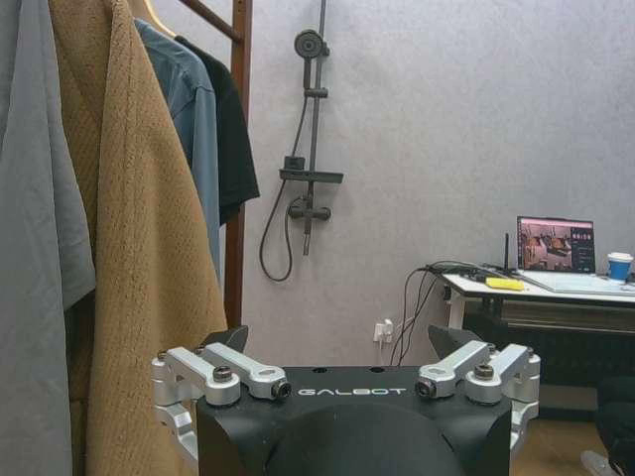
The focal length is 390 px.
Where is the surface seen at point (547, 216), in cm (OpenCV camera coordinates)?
(107.7, -12.3, 184.4)

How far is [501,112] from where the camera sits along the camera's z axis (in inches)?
70.48

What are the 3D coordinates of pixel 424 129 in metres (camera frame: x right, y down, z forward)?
(0.480, -0.524, 1.803)

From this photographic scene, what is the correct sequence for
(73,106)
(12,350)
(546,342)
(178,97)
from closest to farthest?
1. (12,350)
2. (73,106)
3. (178,97)
4. (546,342)

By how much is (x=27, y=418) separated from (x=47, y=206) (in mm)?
160

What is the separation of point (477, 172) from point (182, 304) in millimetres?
1717

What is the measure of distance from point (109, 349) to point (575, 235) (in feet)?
6.092

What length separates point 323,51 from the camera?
5.610ft

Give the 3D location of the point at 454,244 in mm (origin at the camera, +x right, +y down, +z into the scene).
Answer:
(642, 8, 1863)

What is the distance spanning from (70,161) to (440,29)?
6.041 feet

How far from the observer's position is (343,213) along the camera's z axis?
185.0cm

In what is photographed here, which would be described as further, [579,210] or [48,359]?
[579,210]

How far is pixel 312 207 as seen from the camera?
1784 millimetres

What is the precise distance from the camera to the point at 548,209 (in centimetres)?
184.0

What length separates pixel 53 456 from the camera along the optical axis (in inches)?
11.80

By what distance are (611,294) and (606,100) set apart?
0.954 m

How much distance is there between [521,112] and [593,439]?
1573 mm

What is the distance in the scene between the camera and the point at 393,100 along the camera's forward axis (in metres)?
1.789

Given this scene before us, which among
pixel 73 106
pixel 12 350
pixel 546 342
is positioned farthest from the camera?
pixel 546 342

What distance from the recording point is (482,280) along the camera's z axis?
58.71 inches

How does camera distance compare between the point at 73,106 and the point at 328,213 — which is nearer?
the point at 73,106

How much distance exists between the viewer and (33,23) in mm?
287
